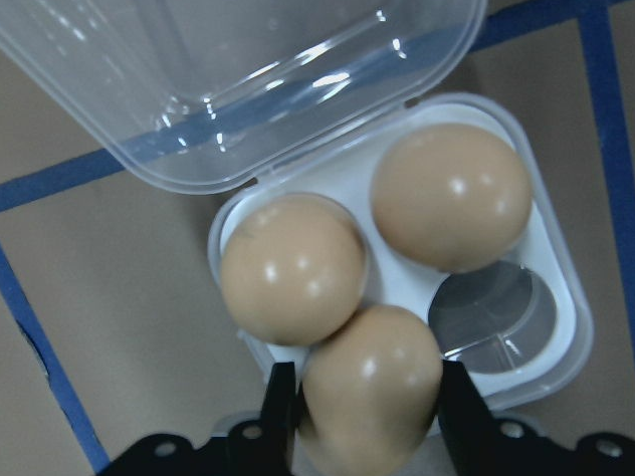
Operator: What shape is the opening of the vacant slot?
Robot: Roughly round
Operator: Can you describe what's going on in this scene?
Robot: A dark two-fingered gripper is around an egg at the edge of an open container. Two other eggs sit in the container, and one slot is empty. It all rests on a greyish-brown surface crossed by blue lines.
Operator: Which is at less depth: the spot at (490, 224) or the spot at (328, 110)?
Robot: The spot at (490, 224)
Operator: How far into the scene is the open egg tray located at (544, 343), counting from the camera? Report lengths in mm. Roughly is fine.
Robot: Roughly 155 mm
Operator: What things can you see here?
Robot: I can see three brown eggs, an open egg container with a clear lid, dark gripper fingers, and a surface marked with blue lines.
